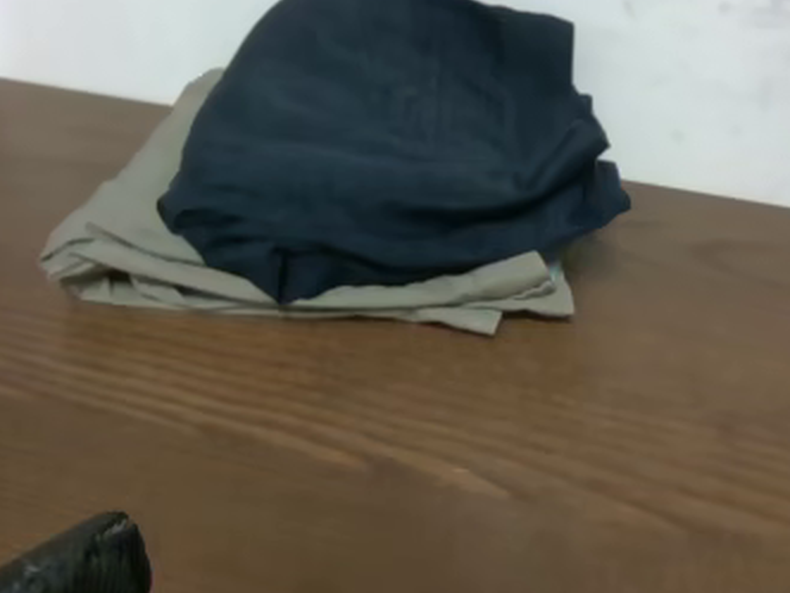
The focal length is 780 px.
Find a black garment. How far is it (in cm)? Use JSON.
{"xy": [398, 141], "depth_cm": 44.1}
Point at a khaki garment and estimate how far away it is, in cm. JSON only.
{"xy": [117, 260], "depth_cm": 39.3}
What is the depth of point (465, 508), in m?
0.317
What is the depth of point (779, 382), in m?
0.414
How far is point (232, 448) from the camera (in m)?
0.332
